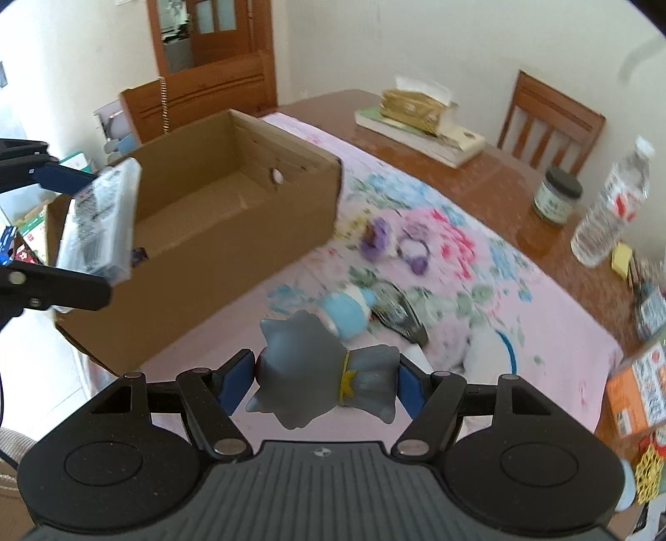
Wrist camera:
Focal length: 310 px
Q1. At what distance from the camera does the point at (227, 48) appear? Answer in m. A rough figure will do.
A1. Around 1.74 m.

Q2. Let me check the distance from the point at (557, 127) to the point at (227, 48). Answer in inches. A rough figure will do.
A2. Around 87 in.

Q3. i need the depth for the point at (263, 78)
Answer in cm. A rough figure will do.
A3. Around 65 cm.

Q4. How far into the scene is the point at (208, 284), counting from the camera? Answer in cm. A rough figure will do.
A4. Around 26 cm.

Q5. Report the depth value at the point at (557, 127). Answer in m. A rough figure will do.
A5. Around 0.79 m.

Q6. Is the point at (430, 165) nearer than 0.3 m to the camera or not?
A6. No.

